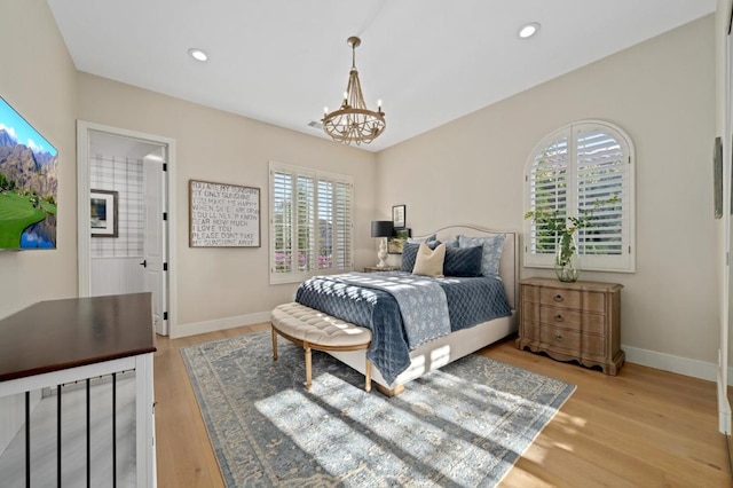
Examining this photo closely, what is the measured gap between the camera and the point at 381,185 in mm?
5441

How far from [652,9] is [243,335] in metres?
4.78

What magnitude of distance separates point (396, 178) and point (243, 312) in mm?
3189

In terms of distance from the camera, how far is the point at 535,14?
2273 millimetres

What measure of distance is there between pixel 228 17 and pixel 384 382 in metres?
2.99

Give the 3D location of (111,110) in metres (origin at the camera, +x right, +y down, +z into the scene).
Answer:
(-2.69, -1.41, 3.15)

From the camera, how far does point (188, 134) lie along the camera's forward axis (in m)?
3.62

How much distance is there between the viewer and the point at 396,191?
5.12m

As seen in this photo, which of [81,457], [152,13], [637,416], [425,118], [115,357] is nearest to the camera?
[115,357]

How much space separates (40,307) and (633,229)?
4.38m

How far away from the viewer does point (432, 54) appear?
9.00ft

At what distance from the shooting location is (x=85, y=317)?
56.4 inches

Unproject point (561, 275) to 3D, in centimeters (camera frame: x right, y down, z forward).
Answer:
(187, 30, 287)

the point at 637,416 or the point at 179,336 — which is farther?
the point at 179,336

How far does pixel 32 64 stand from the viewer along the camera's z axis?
6.07 feet

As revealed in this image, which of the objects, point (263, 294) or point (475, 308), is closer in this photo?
point (475, 308)

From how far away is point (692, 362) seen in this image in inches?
93.9

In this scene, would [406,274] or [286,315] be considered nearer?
[286,315]

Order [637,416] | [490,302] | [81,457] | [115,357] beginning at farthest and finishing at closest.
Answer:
[490,302]
[637,416]
[81,457]
[115,357]

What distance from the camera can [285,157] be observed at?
173 inches

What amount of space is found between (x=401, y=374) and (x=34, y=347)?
191 centimetres

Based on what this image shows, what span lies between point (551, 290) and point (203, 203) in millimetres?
3957

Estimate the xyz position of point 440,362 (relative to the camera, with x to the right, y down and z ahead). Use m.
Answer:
(0.62, 0.99, 2.50)
